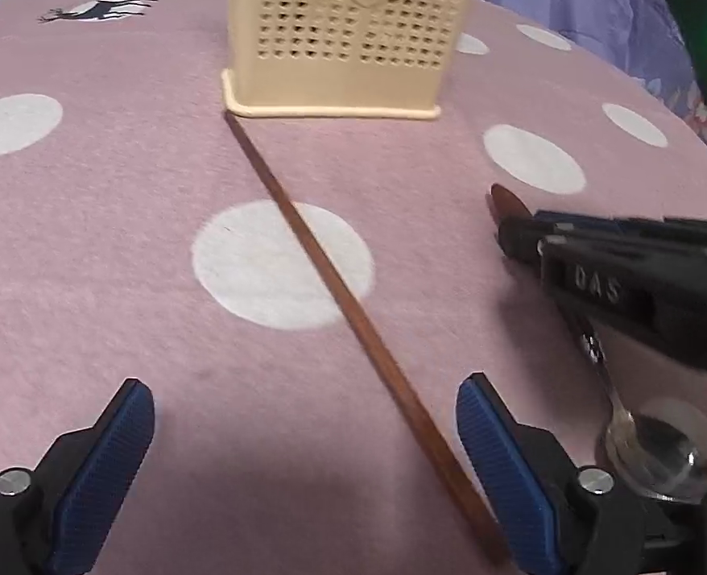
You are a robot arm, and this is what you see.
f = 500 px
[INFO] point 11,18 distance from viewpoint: 32.1cm
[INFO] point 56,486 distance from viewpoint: 6.9cm
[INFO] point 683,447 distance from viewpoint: 15.8cm
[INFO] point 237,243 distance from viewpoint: 19.3cm
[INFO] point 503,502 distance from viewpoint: 8.8cm
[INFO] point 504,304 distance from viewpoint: 19.9cm
